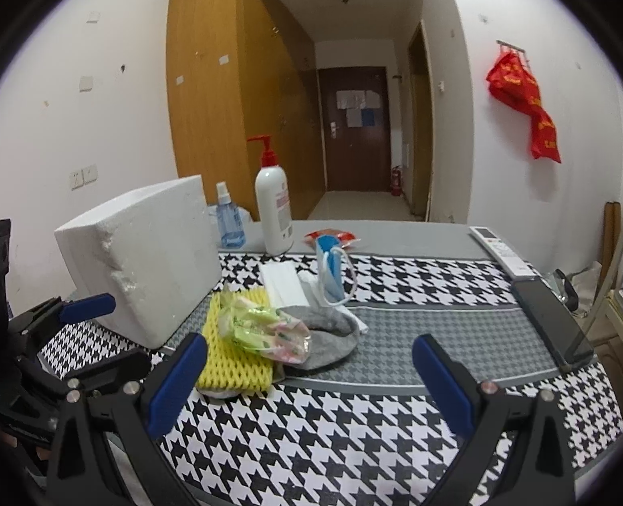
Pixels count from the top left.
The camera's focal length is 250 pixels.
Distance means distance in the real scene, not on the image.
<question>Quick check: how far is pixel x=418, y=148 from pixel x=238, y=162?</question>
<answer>They're about 1.96 m apart.</answer>
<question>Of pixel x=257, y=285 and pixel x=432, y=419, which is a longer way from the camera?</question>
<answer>Pixel x=257, y=285 is deeper.</answer>
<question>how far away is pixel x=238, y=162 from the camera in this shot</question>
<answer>It's roughly 1.40 m from the lens.</answer>
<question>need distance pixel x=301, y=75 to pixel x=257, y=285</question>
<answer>It's about 2.92 m.</answer>
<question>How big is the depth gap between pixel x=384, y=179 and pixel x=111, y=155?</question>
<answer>2.69 m behind.</answer>
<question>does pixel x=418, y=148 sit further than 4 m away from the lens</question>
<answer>No</answer>
